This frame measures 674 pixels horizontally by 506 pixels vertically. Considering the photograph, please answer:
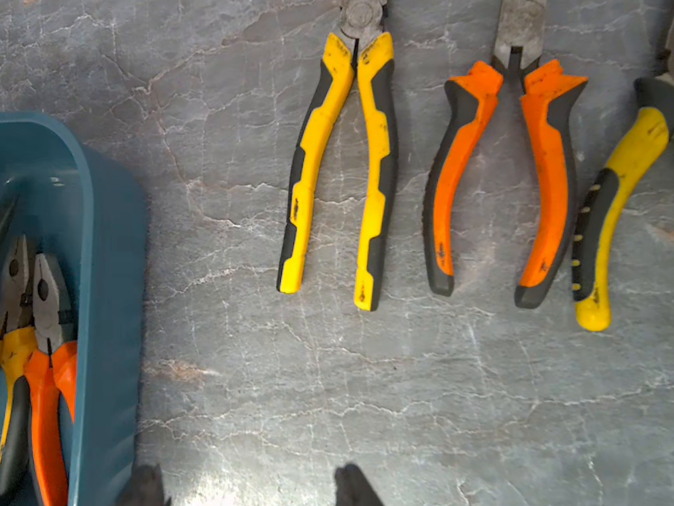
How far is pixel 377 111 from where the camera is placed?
0.22 m

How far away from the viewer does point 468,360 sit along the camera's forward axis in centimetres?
22.6

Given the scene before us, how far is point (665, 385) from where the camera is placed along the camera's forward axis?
0.21 m

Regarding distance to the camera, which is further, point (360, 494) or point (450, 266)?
point (450, 266)

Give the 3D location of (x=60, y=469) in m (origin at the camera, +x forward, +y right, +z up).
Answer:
(0.248, -0.170, -0.125)

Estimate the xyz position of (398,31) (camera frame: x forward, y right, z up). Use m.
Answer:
(0.239, 0.029, 0.106)

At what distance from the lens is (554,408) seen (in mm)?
220

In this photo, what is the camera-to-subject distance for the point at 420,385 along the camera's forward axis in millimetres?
229

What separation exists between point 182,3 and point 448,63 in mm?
161

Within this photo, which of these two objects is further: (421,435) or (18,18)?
(18,18)

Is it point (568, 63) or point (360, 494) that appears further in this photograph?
point (568, 63)

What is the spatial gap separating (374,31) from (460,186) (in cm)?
8.3

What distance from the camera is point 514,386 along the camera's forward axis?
0.22m

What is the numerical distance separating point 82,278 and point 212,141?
105 mm

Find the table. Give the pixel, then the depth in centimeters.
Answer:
(353,129), 24.1 centimeters

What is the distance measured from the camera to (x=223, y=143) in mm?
251

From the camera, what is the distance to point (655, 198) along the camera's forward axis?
21.9 centimetres

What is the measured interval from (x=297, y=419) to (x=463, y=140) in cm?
15.1
